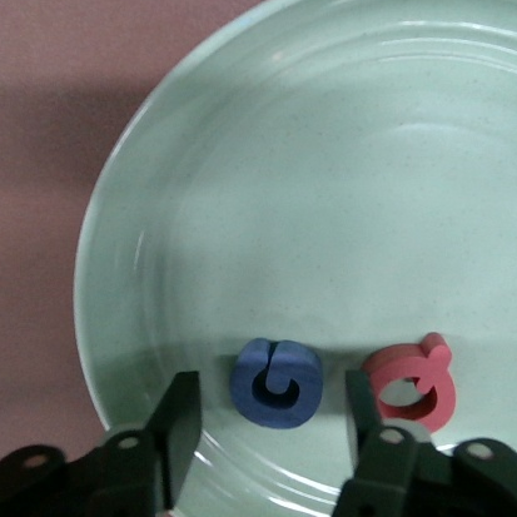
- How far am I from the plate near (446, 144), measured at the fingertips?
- Around 9.9 centimetres.
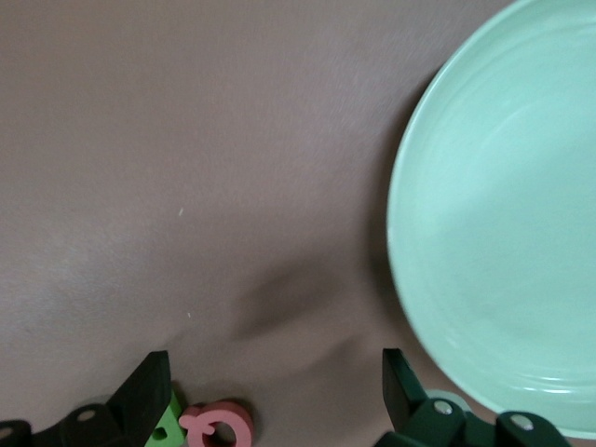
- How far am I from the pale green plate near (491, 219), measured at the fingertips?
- Around 12.0 centimetres.
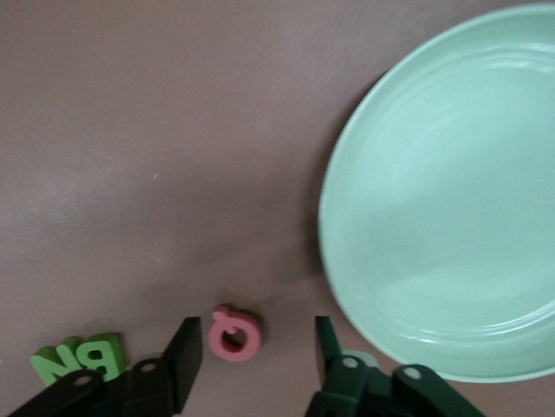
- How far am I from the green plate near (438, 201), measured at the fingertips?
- Around 12.4 centimetres.
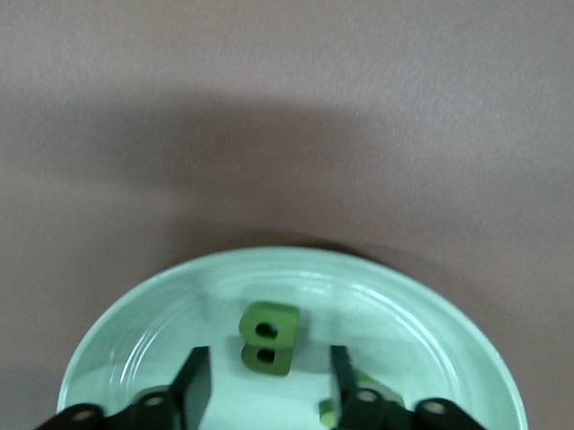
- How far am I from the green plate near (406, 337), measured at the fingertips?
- Around 6.1 centimetres.
